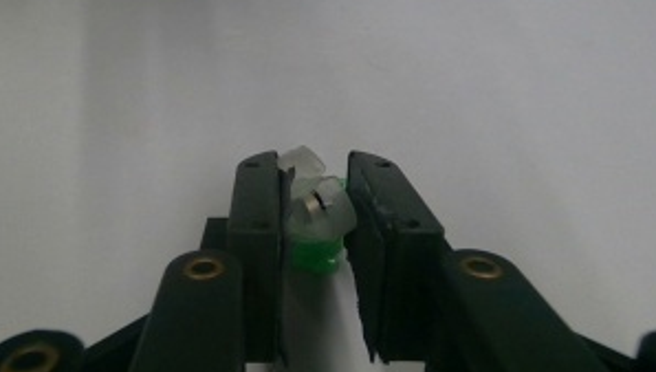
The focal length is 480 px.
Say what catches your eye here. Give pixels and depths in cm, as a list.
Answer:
- small clip [318, 216]: 9.3 cm

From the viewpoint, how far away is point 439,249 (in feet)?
0.250

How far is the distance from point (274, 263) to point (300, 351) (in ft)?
0.138

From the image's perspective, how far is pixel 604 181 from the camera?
0.448 feet

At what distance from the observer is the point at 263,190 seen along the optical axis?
0.083 metres

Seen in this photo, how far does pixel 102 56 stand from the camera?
0.135 metres

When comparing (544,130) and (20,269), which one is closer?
(20,269)

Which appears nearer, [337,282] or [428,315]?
[428,315]

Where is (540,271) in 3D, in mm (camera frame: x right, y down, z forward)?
(50, 20, 122)

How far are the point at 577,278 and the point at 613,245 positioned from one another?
14 mm

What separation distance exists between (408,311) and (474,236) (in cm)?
5.1

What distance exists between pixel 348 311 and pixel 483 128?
66 millimetres

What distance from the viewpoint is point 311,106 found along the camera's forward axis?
0.445ft

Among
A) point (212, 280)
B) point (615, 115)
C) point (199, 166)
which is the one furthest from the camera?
point (615, 115)

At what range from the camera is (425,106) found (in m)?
0.141

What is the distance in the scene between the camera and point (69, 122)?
12.3 centimetres

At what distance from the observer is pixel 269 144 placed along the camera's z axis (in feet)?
0.421

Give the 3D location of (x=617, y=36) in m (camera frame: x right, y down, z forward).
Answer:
(0.093, -0.049, 0.164)
